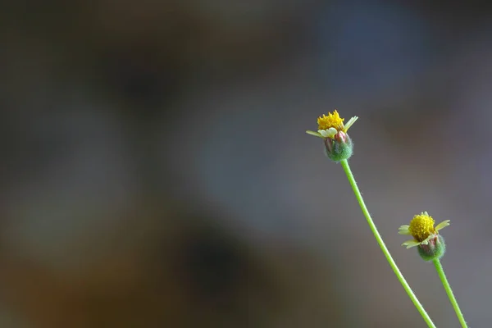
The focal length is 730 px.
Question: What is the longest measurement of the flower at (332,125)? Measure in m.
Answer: 0.014

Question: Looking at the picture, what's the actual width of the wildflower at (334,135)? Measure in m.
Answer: 0.013

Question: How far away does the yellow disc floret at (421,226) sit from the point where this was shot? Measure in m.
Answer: 0.174

